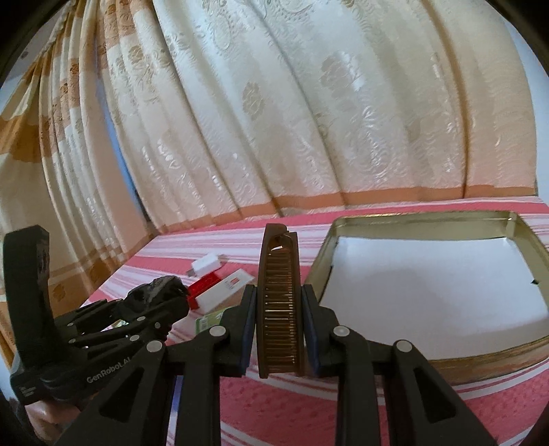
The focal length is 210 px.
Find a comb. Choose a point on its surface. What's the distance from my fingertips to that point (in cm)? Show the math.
Where the fingertips would meet: pixel (278, 294), depth ~ 12.9 cm
Comb: pixel (281, 353), depth ~ 9.2 cm
Forward = object depth - fingertip depth = 9.2 - 12.9 = -3.7 cm
Right of the fingertips ~ 0.1 cm
Down from the fingertips ~ 2.1 cm
Straight-line distance = sqrt(forward**2 + right**2 + down**2) = sqrt((-3.7)**2 + 0.1**2 + 2.1**2) = 4.3 cm
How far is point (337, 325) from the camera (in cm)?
8.5
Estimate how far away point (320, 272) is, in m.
0.22
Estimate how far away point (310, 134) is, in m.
0.35
